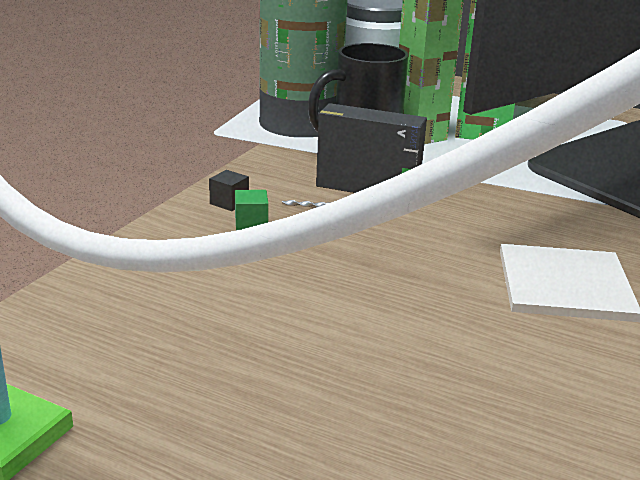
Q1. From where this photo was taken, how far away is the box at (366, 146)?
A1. approx. 75.0 cm

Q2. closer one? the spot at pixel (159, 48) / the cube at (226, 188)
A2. the cube at (226, 188)

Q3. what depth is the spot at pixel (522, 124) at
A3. approx. 25.7 cm

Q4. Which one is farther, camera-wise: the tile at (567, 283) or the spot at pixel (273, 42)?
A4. the spot at pixel (273, 42)

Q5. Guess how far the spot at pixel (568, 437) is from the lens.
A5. approx. 49.2 cm

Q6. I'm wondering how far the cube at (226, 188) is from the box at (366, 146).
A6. approx. 12.8 cm

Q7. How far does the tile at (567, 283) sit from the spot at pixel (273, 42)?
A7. approx. 39.1 cm

